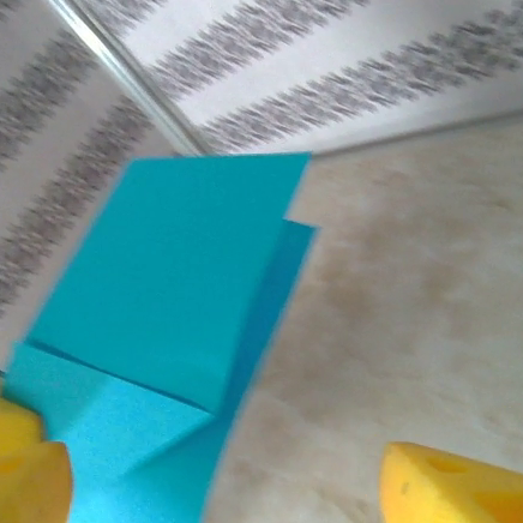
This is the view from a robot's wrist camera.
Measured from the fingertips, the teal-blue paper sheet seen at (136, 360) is 7.8 cm away.
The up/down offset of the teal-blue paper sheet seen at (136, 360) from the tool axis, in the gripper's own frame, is 2.1 cm down.
